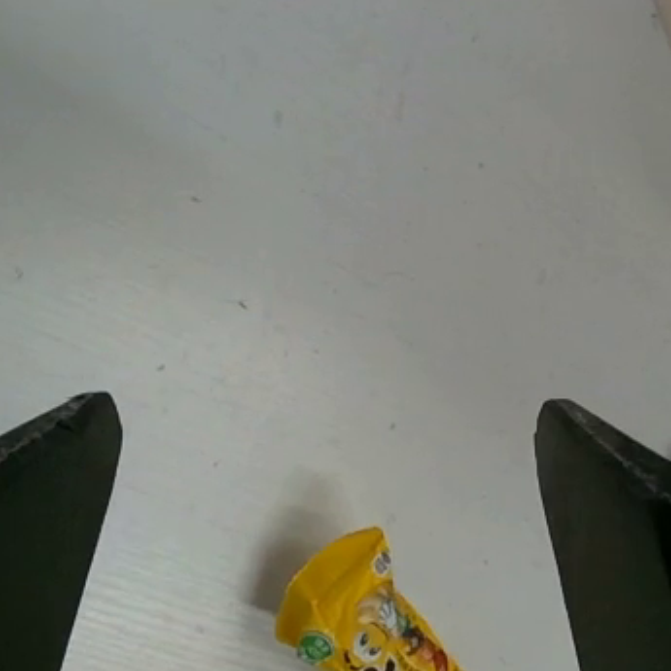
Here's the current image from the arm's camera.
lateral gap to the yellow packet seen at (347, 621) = Right by 0.004m
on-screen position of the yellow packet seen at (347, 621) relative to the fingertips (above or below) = Below
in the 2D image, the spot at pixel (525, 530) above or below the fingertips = Below
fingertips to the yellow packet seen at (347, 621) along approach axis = 0.019m
